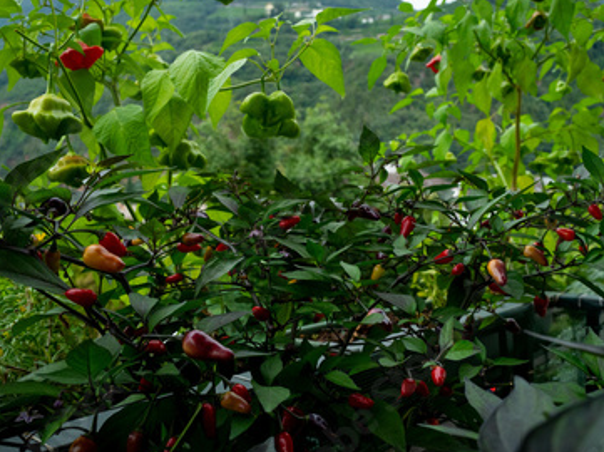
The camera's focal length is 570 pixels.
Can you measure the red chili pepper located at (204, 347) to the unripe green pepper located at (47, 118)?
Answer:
12.7 in.
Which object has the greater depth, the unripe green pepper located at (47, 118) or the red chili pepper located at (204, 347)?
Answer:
The unripe green pepper.
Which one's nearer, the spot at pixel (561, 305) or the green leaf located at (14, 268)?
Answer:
The green leaf located at (14, 268).
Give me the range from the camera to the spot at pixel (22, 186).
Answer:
13.7 in.
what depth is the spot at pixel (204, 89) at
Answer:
18.9 in.
